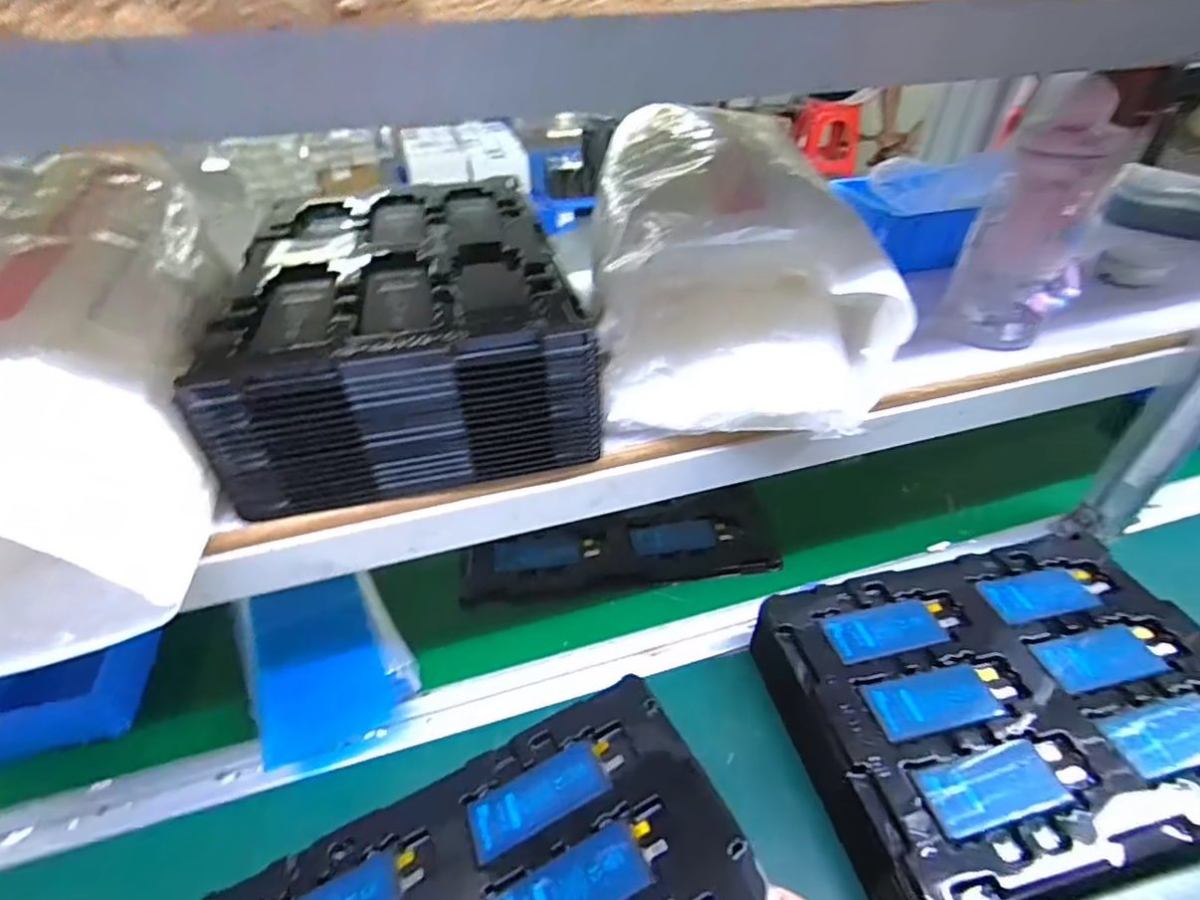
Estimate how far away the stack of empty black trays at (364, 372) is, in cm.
47.8
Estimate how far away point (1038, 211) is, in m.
0.44
